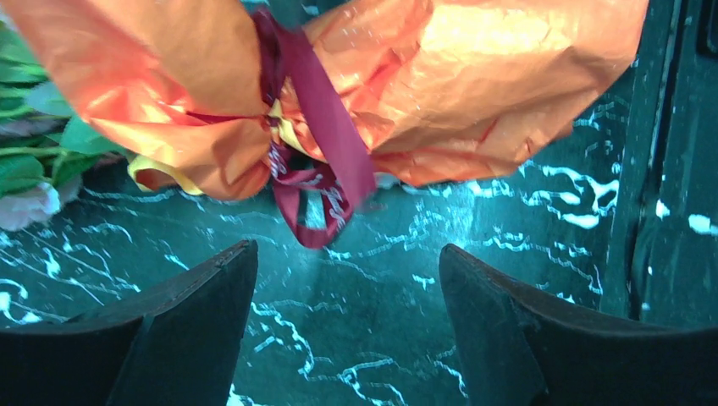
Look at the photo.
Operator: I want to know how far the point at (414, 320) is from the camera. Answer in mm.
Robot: 270mm.
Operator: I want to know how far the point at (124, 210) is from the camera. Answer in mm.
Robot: 282mm.
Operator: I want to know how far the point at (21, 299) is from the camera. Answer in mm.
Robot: 278mm.
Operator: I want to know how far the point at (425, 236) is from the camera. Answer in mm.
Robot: 275mm.
